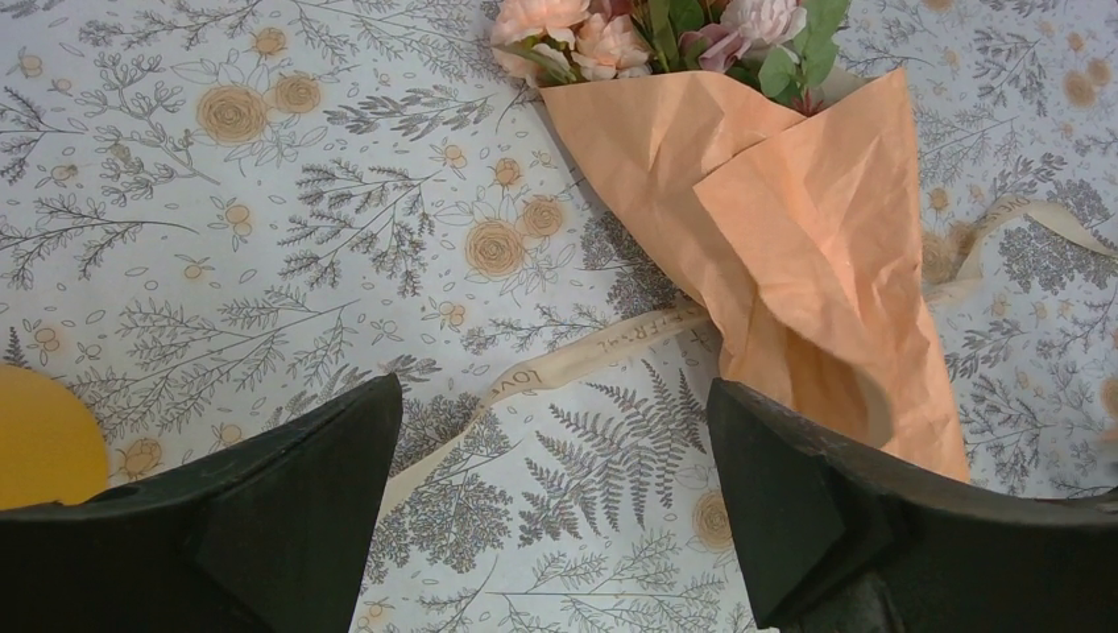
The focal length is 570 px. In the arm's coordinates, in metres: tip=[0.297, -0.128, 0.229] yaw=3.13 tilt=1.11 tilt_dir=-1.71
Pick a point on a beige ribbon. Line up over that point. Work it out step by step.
Beige ribbon: at (618, 342)
Going straight down, the gripper lands at: (469, 426)
Error right in the image ~ 0.098 m
Error up in the image ~ 0.057 m
Image right, in the arm's axes = (cos(yaw), sin(yaw)) = (cos(3.13), sin(3.13)) = (-1.000, 0.012)
Image up, in the arm's axes = (-sin(yaw), cos(yaw)) = (-0.012, -1.000)
Move = error right * image right + error up * image up = 0.098 * (-1.000, 0.012) + 0.057 * (-0.012, -1.000) = (-0.099, -0.056) m
Target = tip + move = (0.297, -0.128) + (-0.099, -0.056) = (0.198, -0.184) m
Length of the move = sqrt((-0.099)**2 + (-0.056)**2) = 0.114 m
Lined up before moving (within 0.02 m)? 0.114 >= 0.02, so no
